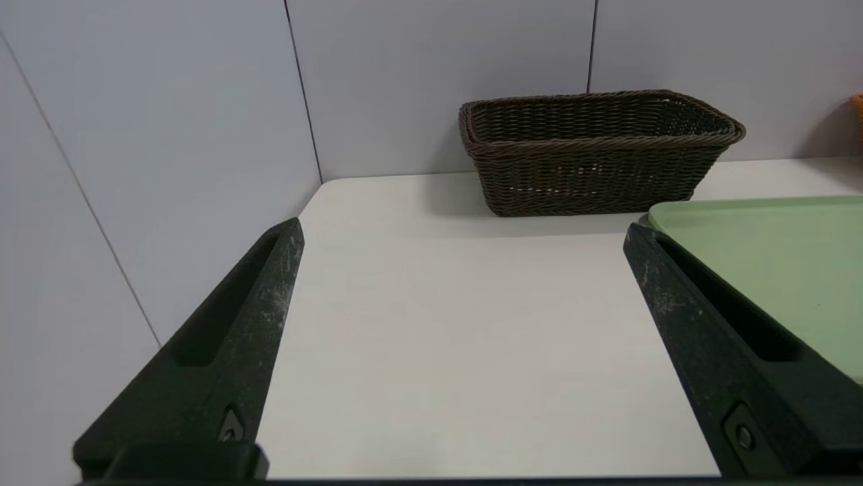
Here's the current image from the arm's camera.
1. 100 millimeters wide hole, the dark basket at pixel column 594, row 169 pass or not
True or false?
False.
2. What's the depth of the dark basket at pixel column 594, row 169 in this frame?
~46.5 centimeters.
